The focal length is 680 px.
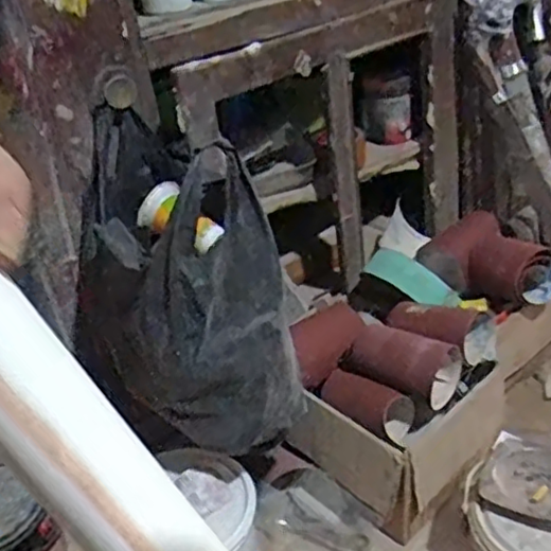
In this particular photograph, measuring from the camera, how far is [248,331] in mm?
700

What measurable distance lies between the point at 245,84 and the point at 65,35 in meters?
0.22

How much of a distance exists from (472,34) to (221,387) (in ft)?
2.37

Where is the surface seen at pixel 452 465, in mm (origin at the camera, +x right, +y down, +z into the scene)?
(227, 243, 855)

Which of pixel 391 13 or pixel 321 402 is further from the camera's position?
pixel 391 13

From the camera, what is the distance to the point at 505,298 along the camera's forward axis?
3.322ft

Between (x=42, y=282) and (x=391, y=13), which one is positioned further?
(x=391, y=13)

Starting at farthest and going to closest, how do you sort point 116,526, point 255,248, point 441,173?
1. point 441,173
2. point 255,248
3. point 116,526

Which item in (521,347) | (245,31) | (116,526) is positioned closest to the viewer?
(116,526)

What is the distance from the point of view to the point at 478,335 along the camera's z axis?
89.8 centimetres

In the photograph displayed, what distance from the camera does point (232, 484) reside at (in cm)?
81.4

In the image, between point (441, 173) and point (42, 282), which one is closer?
point (42, 282)

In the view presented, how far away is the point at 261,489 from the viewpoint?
0.93 m

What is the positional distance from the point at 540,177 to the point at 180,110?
60.7 centimetres

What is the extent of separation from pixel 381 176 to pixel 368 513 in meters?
0.58

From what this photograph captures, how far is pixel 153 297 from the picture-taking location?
0.67 meters

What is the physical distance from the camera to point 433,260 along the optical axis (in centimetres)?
111.9

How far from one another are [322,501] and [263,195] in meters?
0.47

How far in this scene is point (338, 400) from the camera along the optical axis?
874 millimetres

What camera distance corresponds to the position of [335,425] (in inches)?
33.67

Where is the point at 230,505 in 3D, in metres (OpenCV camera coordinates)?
(-0.052, 0.267, 0.785)

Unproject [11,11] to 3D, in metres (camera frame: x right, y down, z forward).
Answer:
(-0.278, -0.278, 0.742)

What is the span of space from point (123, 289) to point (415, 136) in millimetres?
651
